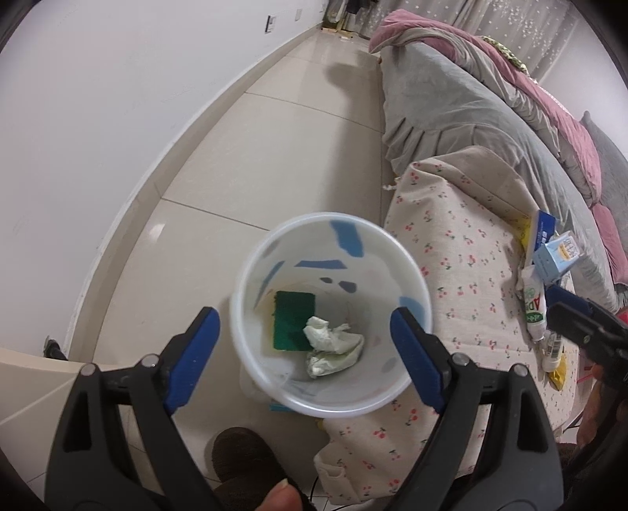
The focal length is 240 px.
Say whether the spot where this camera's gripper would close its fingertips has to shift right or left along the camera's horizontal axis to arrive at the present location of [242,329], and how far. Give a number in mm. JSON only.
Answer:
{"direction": "left", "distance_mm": 46}

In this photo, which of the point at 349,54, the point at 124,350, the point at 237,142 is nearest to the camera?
the point at 124,350

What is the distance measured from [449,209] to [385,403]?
9.23 inches

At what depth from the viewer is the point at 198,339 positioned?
8.6cm

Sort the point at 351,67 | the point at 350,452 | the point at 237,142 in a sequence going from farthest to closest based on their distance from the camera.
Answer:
the point at 351,67 → the point at 237,142 → the point at 350,452

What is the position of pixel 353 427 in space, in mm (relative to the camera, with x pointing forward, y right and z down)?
(203, 52, 194)

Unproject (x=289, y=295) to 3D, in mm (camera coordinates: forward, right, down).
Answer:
(341, -21, 68)

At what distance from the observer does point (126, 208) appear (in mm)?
407

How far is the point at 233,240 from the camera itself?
53.2 centimetres

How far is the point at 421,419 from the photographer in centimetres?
16.0

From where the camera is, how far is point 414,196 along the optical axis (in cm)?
30.7

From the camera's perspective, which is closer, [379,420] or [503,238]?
[379,420]

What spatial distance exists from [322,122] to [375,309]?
738 mm

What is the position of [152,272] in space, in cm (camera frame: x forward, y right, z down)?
(45.5, -33.5, 5.5)

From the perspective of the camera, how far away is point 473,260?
0.247 metres

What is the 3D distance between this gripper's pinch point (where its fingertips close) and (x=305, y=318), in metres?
0.208

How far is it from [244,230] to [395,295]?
0.392 meters

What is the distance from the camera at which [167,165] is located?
0.514 m

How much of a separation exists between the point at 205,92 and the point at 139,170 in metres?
0.321

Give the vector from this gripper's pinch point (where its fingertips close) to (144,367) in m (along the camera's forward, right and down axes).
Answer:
(-0.069, -0.055, 0.006)

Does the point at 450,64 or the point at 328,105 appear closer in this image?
the point at 450,64

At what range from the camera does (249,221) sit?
1.842 ft

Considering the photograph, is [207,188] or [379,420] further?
[207,188]

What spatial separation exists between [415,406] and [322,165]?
2.150ft

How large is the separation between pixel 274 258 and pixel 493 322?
0.273 metres

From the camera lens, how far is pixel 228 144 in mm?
658

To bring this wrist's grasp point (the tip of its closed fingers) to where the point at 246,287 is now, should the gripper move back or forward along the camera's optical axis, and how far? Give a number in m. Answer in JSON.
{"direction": "forward", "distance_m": 0.057}
